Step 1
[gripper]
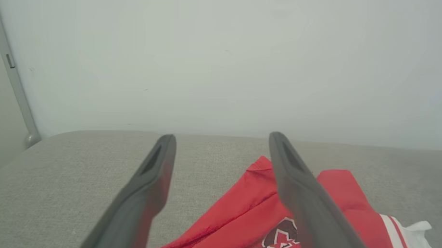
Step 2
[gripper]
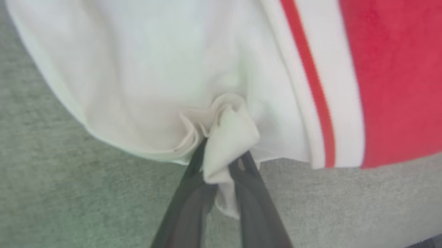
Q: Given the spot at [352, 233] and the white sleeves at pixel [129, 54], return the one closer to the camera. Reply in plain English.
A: That would be the white sleeves at pixel [129, 54].
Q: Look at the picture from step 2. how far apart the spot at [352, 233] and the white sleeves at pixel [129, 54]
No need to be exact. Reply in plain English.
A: Roughly 14 cm.
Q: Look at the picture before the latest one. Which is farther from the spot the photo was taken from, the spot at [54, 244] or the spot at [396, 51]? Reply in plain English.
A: The spot at [396, 51] is further.
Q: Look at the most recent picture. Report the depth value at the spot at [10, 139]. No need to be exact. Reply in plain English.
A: That's 8 cm.
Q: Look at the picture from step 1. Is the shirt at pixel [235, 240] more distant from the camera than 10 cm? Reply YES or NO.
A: YES
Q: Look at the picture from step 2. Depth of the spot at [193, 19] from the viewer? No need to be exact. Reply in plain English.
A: 7 cm.
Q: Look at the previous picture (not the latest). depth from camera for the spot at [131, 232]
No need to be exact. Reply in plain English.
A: That's 7 cm.
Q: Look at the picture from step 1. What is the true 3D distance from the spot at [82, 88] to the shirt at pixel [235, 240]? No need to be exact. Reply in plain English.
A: They're about 59 cm apart.
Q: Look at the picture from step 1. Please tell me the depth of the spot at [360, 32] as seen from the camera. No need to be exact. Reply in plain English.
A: 55 cm.
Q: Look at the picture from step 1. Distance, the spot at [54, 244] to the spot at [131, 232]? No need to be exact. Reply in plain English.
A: Close to 28 cm.
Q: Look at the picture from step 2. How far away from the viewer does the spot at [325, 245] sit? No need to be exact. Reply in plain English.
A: Its depth is about 12 cm.
